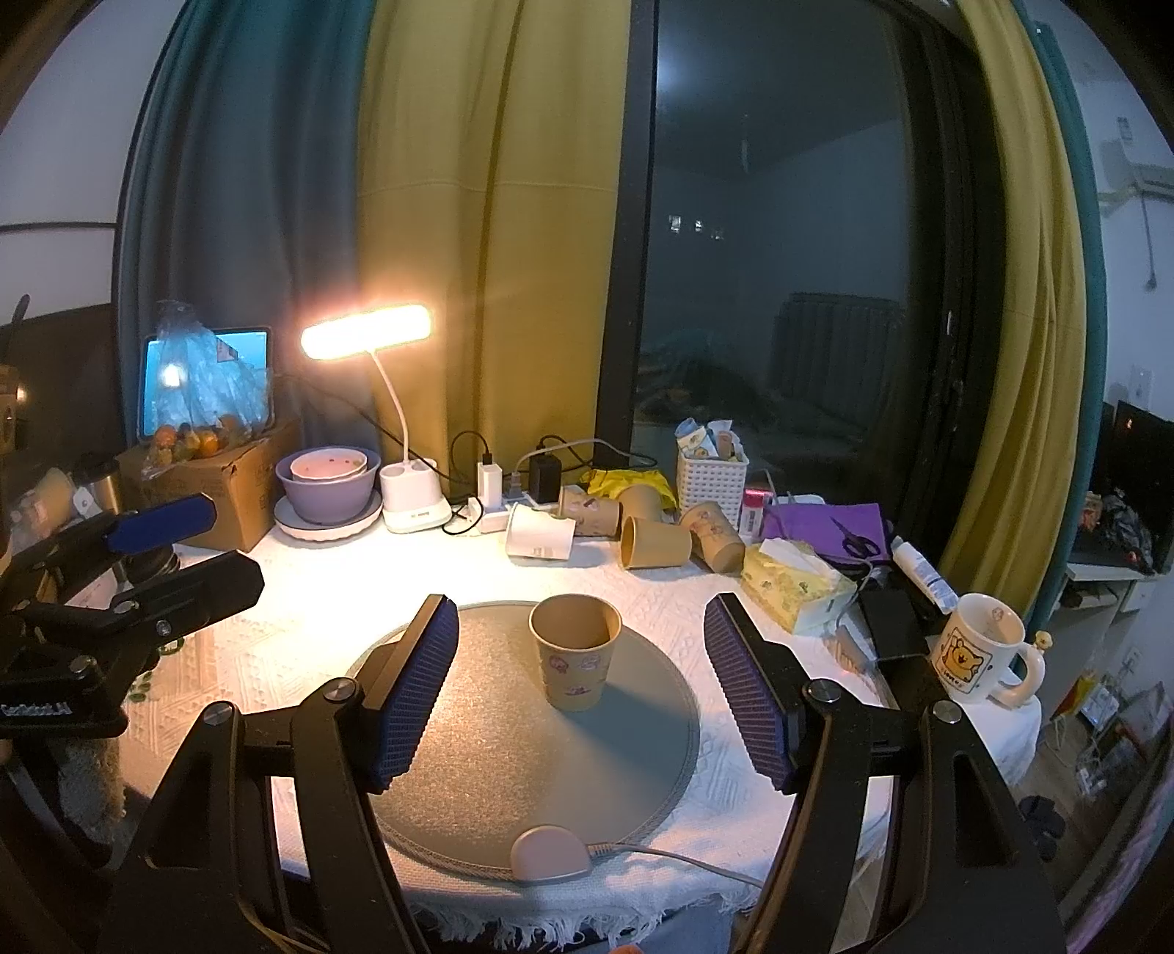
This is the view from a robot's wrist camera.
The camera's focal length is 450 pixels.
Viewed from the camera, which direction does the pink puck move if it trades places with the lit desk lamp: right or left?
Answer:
left
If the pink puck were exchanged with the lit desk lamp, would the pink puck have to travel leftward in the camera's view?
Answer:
yes
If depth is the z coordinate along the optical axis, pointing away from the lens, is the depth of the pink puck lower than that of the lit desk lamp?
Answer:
yes
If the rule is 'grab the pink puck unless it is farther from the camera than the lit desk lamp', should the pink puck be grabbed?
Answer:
yes
